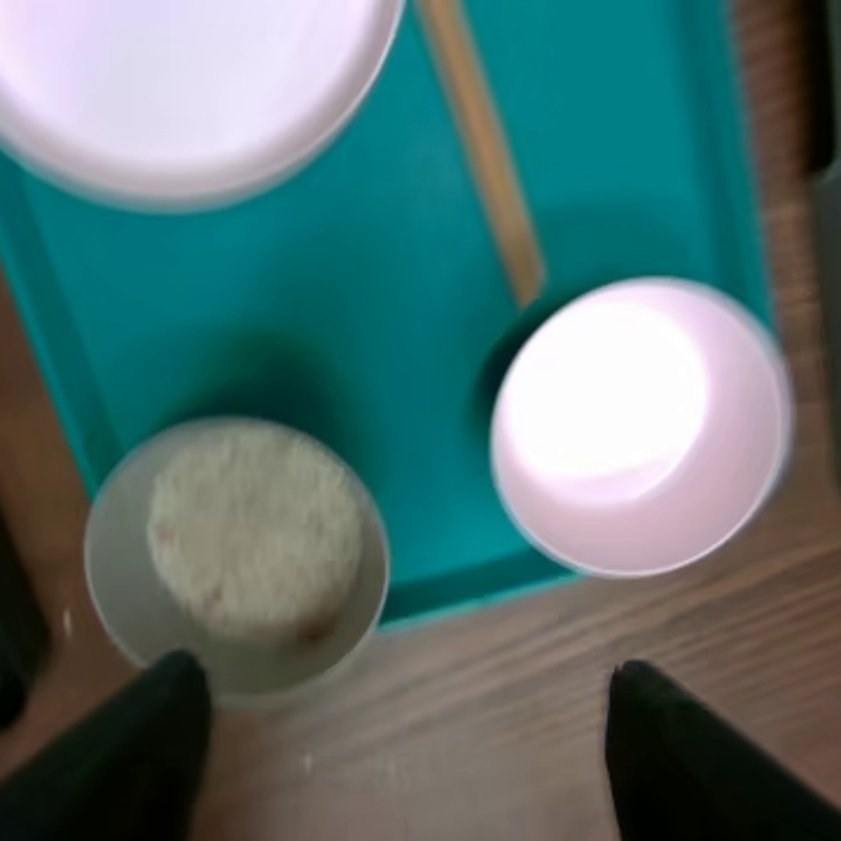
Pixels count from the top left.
In the eye-in-hand camera, how far vertically is the chopsticks located at (x=477, y=153) from the gripper's approach line in inches?
1.4 inches up.
In the eye-in-hand camera, how far vertically is the white plate located at (x=167, y=85) from the gripper's approach line in inches?
2.4 inches up.
State whether the white plate located at (x=167, y=85) appears left or right of the gripper.
The white plate located at (x=167, y=85)? left.
Does the empty white bowl located at (x=638, y=426) lie on the left-hand or right-hand side of the gripper?
My answer: right.
Operator check: the chopsticks located at (x=477, y=153) left or right of TCP?
right
What is the projected distance from the fingertips to the white plate located at (x=167, y=85) along the approach direction in inches?
It's 10.1 inches.
